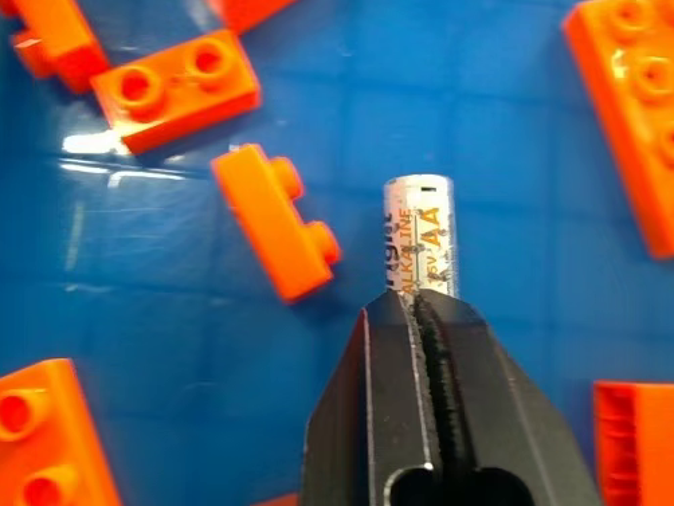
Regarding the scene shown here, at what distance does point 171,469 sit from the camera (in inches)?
4.17

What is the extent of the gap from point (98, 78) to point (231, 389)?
0.233 ft

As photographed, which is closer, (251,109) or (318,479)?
(318,479)

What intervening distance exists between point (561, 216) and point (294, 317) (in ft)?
0.221

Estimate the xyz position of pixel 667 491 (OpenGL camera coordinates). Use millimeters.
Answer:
(66, -47, -103)

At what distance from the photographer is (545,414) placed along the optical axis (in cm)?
6.6

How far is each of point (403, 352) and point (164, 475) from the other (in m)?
0.063

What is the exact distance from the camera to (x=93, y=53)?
0.362 feet

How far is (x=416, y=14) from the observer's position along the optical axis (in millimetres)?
132

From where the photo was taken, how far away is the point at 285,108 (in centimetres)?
12.4

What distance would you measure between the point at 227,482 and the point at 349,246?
5.6 centimetres

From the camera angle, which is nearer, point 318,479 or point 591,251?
point 318,479

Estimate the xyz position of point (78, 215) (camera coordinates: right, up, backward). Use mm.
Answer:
(-56, 8, -114)

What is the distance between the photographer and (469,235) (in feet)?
0.405

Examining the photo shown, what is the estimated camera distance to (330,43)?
0.128m

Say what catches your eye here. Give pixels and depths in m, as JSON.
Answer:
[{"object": "battery", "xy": [420, 240], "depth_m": 0.107}]

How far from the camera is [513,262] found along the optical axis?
0.123 metres

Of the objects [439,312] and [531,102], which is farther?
[531,102]
